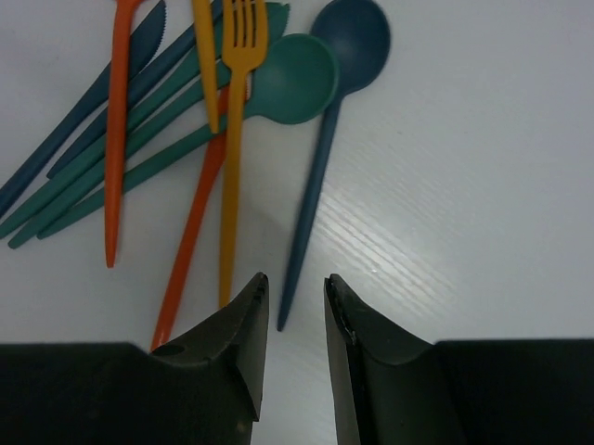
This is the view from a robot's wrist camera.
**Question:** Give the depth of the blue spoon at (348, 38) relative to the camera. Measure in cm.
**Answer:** Roughly 17.6 centimetres.

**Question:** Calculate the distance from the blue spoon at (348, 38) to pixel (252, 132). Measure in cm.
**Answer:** That's roughly 6.6 centimetres.

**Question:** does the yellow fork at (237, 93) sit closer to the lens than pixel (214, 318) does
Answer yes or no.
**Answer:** No.

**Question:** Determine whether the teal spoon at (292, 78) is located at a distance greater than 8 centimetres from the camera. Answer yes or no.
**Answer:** Yes.

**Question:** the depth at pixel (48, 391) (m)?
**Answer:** Maybe 0.032 metres.

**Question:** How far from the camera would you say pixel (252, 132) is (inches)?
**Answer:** Depth: 7.5 inches.

